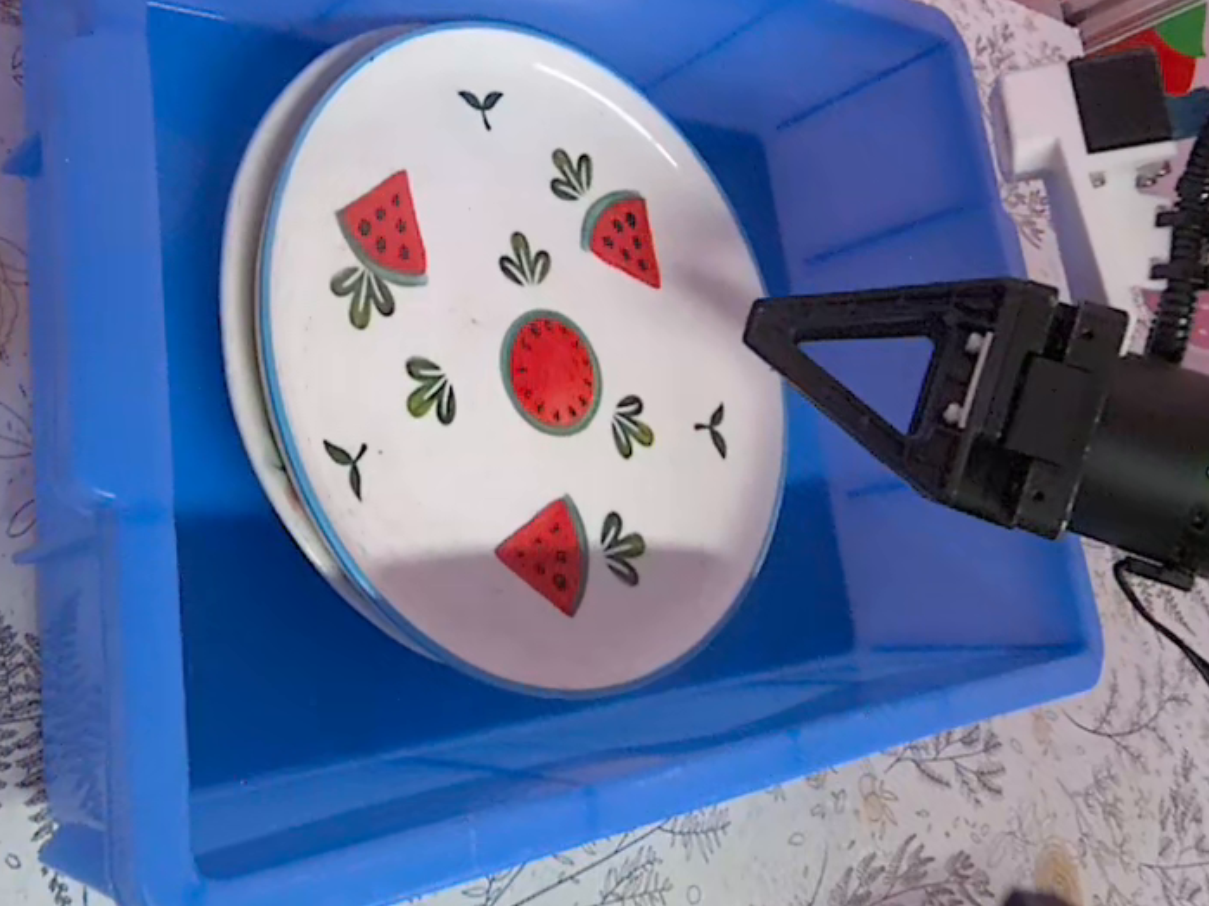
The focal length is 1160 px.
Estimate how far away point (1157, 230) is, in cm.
36.6
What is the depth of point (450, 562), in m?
0.34
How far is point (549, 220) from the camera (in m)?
0.40
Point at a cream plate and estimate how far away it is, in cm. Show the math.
Location: (523, 396)
Opposite edges: (448, 27), (585, 692)
Size in the image = sqrt((585 - 448)**2 + (692 - 27)**2) = 679 px
Actual size ~ 20.1 cm
Depth = focal length * actual size / size in the image = 1160 * 20.1 / 679 = 34.3 cm
